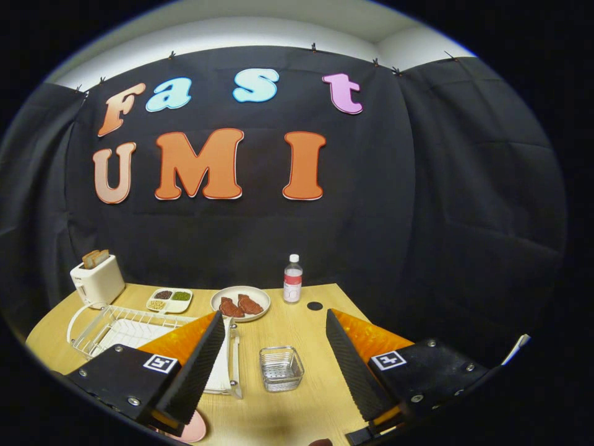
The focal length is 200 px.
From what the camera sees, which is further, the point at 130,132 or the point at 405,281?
the point at 405,281

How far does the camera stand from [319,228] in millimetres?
793

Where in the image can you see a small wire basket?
(281, 368)

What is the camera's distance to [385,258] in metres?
0.837

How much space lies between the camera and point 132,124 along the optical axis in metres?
0.521

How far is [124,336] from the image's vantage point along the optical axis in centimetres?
29.6

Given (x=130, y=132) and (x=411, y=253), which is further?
(x=411, y=253)

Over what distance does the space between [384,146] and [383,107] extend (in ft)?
0.774

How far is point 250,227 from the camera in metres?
0.731

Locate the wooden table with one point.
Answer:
[304, 409]

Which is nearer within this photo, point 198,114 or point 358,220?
point 198,114

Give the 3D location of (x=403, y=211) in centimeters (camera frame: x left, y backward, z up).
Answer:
(-46.3, -79.5, 6.1)

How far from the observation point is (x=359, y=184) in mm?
792

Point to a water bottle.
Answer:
(292, 279)

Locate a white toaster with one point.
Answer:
(97, 279)

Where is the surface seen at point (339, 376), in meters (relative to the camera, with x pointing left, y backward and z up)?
(-0.108, -0.308, -0.378)

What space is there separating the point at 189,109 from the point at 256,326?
2.927 feet

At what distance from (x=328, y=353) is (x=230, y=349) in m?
0.243

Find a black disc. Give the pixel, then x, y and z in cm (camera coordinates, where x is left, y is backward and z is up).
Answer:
(314,305), at (-6.5, -62.4, -31.4)

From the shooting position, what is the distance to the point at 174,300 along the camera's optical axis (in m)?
0.535

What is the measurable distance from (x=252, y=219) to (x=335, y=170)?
1.266 feet

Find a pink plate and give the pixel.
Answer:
[194, 428]

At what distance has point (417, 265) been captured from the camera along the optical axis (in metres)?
0.764
